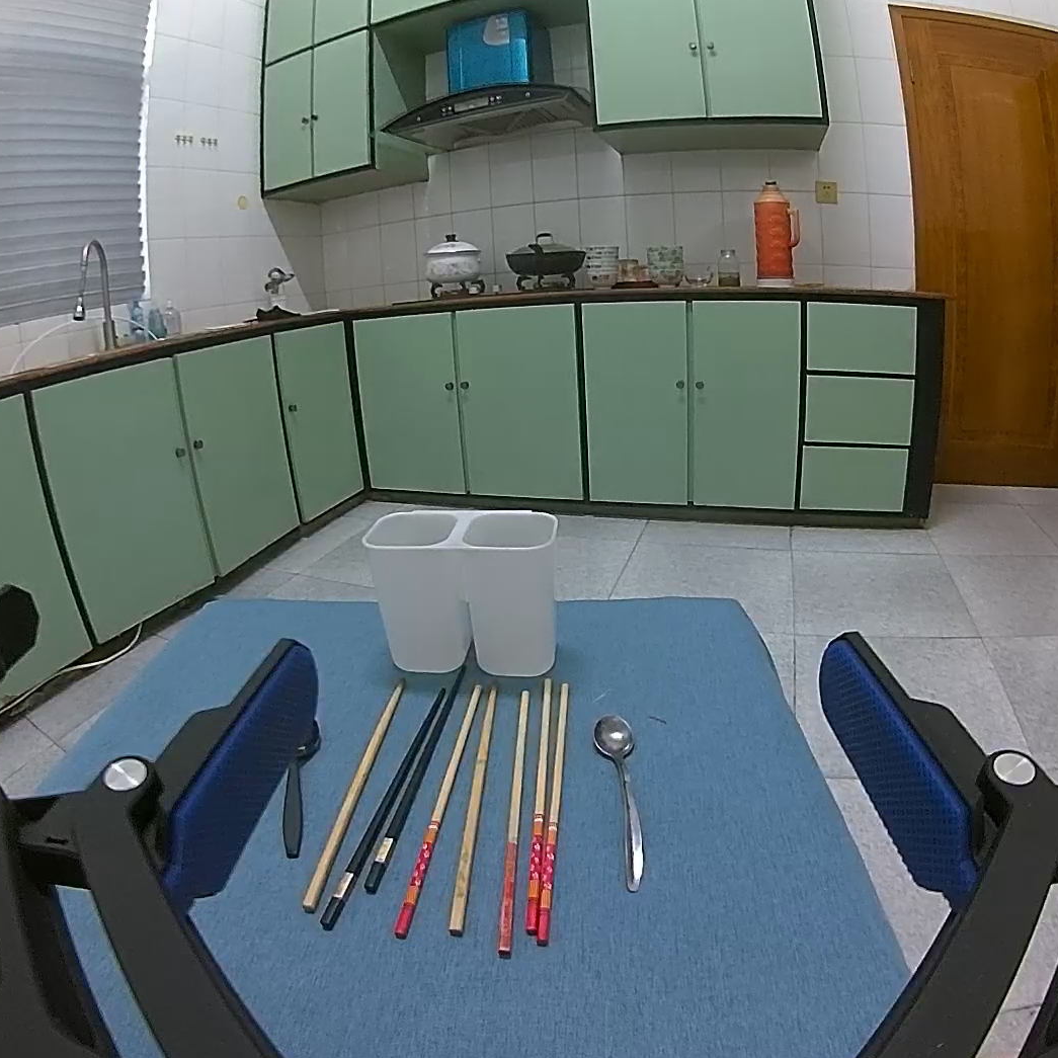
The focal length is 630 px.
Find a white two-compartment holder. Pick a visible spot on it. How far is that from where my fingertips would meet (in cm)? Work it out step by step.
Where the fingertips would meet: at (574, 633), depth ≈ 12.9 cm
White two-compartment holder: at (454, 578), depth ≈ 46.1 cm
Ahead = object depth − fingertip depth = 46.1 − 12.9 = 33.2 cm
Right of the fingertips ≈ -8.8 cm
Down from the fingertips ≈ 5.2 cm
Total distance = √(ahead² + right² + down²) = √(33.2² + (-8.8)² + 5.2²) = 34.7 cm
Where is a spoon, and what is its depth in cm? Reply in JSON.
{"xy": [611, 738], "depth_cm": 39.9}
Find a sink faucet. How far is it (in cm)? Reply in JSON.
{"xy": [110, 336], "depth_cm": 159.2}
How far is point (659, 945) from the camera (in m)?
0.24
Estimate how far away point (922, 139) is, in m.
1.92
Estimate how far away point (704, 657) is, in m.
0.50
